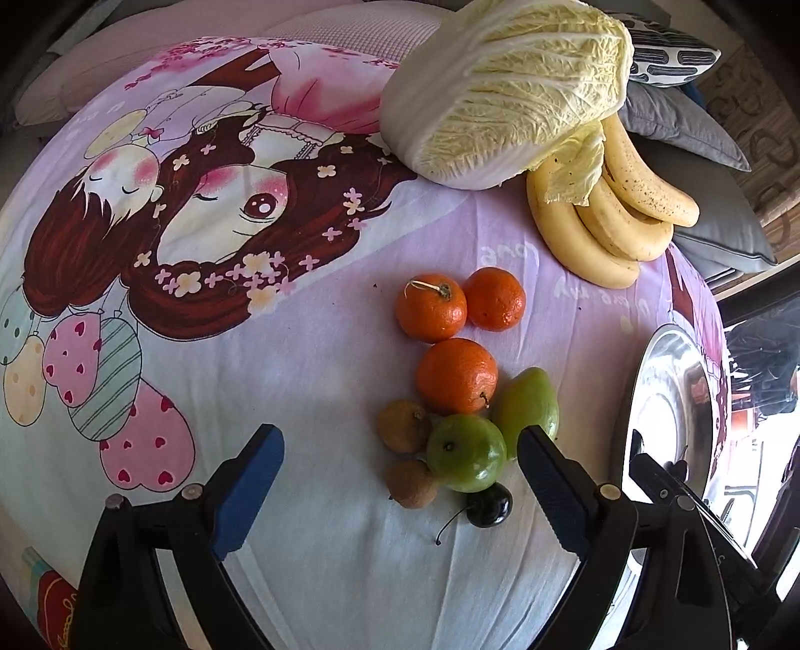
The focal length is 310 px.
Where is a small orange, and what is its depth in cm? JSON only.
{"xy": [456, 373], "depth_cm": 13.4}
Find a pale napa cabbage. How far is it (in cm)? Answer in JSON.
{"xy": [468, 102], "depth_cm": 11.5}
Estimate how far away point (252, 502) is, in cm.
7.9
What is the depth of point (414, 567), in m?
0.131
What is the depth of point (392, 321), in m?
0.163
